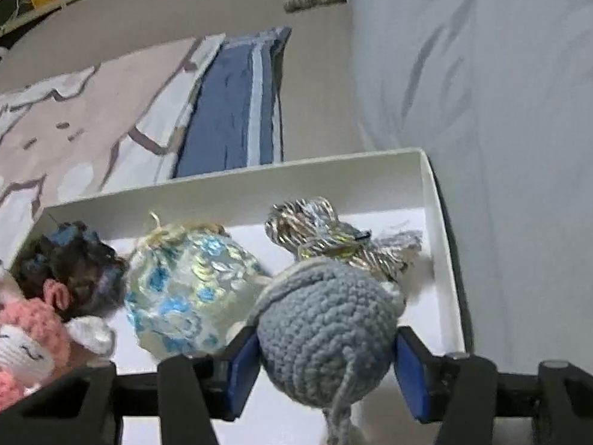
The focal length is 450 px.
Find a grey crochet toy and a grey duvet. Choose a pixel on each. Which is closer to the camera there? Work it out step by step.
Grey crochet toy: at (325, 320), depth ~ 11.7 cm
Grey duvet: at (569, 5), depth ~ 20.3 cm
Comparison: 11.7 < 20.3
Answer: grey crochet toy
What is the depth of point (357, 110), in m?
0.375
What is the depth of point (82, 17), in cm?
80.8
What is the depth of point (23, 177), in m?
0.431
